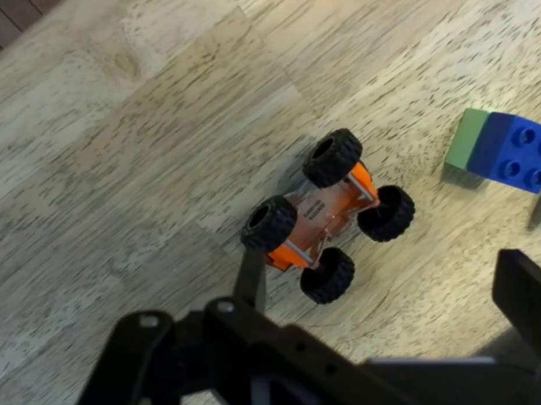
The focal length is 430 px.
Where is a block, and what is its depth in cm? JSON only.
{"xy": [519, 146], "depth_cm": 19.8}
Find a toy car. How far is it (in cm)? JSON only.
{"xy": [296, 221], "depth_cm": 18.2}
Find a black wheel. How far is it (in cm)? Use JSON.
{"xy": [335, 154], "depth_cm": 17.4}
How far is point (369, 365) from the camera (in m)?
0.096
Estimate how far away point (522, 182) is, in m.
0.207
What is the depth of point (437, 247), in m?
0.259
